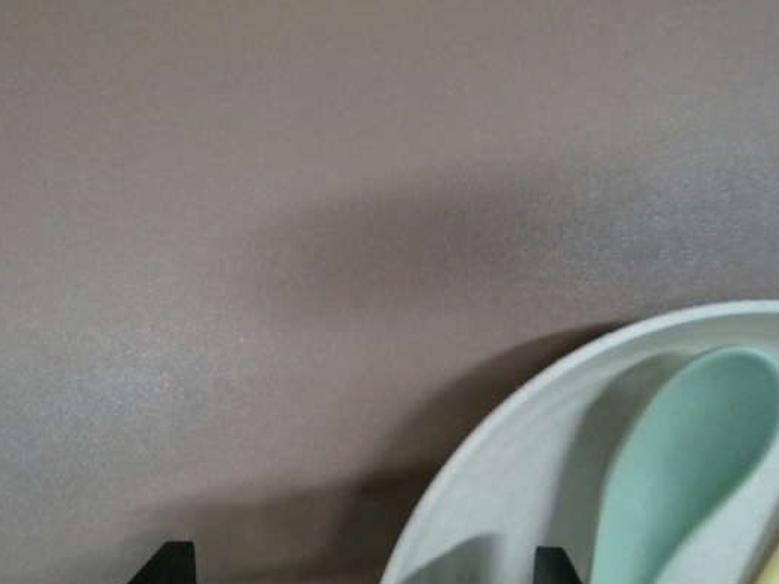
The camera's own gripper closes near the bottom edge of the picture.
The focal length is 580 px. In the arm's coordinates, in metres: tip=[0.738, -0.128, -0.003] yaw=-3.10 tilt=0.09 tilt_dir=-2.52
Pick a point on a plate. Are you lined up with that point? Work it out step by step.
Plate: pixel (514, 489)
Going straight down, the gripper lands at: (365, 579)
Gap right in the image ≈ 0.041 m
Gap up in the image ≈ 0.026 m
Image right, in the arm's axes = (cos(yaw), sin(yaw)) = (cos(-3.10), sin(-3.10)) = (-0.999, -0.042)
Image up, in the arm's axes = (-sin(yaw), cos(yaw)) = (0.042, -0.999)
Move = gap right * image right + gap up * image up = 0.041 * (-0.999, -0.042) + 0.026 * (0.042, -0.999) = (-0.040, -0.028) m
New position = tip + move = (0.738, -0.128) + (-0.040, -0.028) = (0.698, -0.156) m
Distance to move = sqrt((-0.040)^2 + (-0.028)^2) = 0.049 m
Lined up (within 0.02 m)? 0.049 >= 0.02, so no
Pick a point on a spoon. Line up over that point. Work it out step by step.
Spoon: pixel (686, 461)
Going straight down, the gripper lands at: (365, 579)
Gap right in the image ≈ 0.087 m
Gap up in the image ≈ 0.034 m
Image right, in the arm's axes = (cos(yaw), sin(yaw)) = (cos(-3.10), sin(-3.10)) = (-0.999, -0.042)
Image up, in the arm's axes = (-sin(yaw), cos(yaw)) = (0.042, -0.999)
Move = gap right * image right + gap up * image up = 0.087 * (-0.999, -0.042) + 0.034 * (0.042, -0.999) = (-0.085, -0.038) m
New position = tip + move = (0.738, -0.128) + (-0.085, -0.038) = (0.653, -0.166) m
Distance to move = sqrt((-0.085)^2 + (-0.038)^2) = 0.093 m
Lined up before the move (within 0.02 m)? 0.093 >= 0.02, so no
